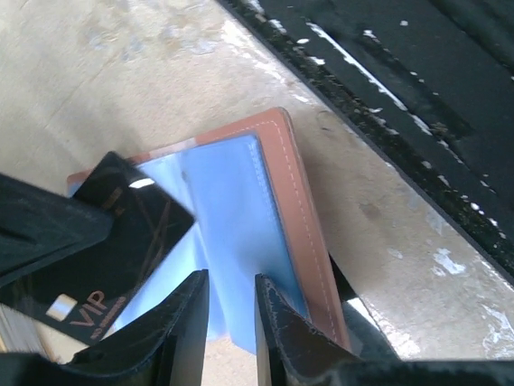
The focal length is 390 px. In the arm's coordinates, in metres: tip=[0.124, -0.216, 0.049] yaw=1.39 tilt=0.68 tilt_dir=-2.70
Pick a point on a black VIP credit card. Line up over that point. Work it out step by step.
Black VIP credit card: pixel (74, 296)
Spot straight below the gripper: (244, 272)
Gap right in the image ≈ -0.084 m
Gap up in the image ≈ -0.024 m
Image right, in the arm's axes = (cos(yaw), sin(yaw)) = (cos(1.39), sin(1.39)) = (0.180, 0.984)
Image up, in the arm's axes = (-sin(yaw), cos(yaw)) = (-0.984, 0.180)
Move = gap right × image right + gap up × image up = -0.084 × (0.180, 0.984) + (-0.024) × (-0.984, 0.180) = (0.008, -0.087) m
New position = tip + move = (0.124, -0.216) + (0.008, -0.087) = (0.132, -0.303) m
Length of the move = √(0.008² + (-0.087)²) = 0.087 m
Lined up to begin with (within 0.02 m)? 0.087 ≥ 0.02, so no
